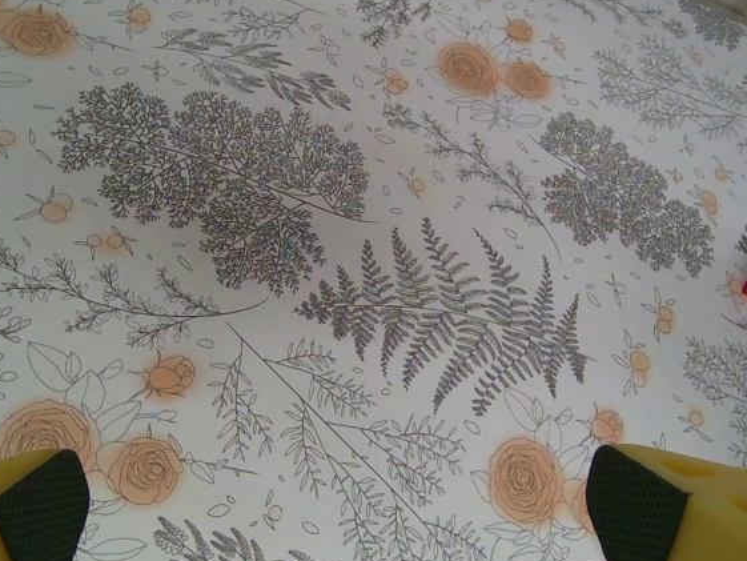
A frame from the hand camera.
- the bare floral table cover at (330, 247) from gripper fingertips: 18 cm.
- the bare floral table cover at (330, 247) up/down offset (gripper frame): 3 cm down.
